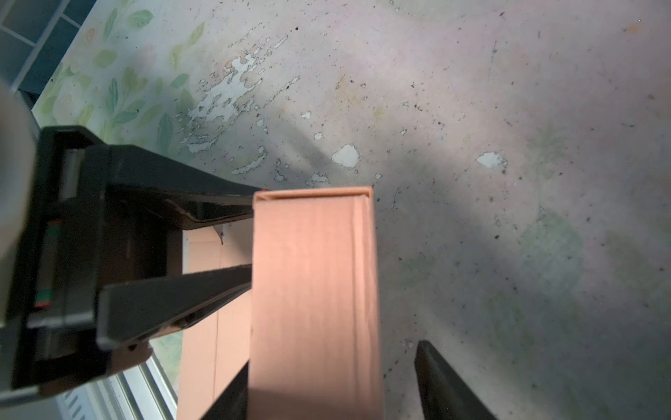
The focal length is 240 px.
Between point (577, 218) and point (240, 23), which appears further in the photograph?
point (240, 23)

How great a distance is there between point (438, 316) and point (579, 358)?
0.243 feet

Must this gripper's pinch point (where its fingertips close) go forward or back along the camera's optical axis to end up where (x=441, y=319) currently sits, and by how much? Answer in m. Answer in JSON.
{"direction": "forward", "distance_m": 0.061}

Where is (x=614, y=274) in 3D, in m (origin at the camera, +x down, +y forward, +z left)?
(0.028, 0.131, -0.152)

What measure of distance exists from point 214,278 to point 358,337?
72mm

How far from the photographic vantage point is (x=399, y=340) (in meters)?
0.161

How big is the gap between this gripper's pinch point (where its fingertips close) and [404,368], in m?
0.087

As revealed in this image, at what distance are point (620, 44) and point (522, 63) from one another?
0.050 m

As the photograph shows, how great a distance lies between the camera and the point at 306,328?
0.231 feet

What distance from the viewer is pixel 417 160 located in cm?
17.4

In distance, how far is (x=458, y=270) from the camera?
0.156 meters

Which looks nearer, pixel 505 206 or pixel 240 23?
pixel 505 206

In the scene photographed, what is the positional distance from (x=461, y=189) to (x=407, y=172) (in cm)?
3.8

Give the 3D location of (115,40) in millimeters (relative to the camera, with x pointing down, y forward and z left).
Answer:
(-228, 322, 306)

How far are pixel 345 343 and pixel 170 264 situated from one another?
0.125m

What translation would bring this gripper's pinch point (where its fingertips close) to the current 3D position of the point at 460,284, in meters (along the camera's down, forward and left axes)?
(-0.011, 0.060, -0.078)

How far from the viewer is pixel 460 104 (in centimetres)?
16.9

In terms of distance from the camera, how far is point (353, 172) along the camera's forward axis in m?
0.188

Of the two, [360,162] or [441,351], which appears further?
[360,162]

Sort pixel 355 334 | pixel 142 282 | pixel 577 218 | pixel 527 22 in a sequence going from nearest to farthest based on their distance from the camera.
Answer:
pixel 355 334
pixel 142 282
pixel 577 218
pixel 527 22

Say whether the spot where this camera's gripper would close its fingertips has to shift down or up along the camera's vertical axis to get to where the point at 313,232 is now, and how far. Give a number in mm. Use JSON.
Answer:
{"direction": "up", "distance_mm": 46}

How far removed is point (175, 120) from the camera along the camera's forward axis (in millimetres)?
262

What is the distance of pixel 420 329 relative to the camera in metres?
0.158

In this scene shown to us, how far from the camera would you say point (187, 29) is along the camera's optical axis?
0.277 meters

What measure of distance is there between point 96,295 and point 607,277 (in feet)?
0.799

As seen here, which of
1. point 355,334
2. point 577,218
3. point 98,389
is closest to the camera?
point 355,334

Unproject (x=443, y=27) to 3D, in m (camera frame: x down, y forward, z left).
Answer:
(-0.138, 0.181, -0.078)
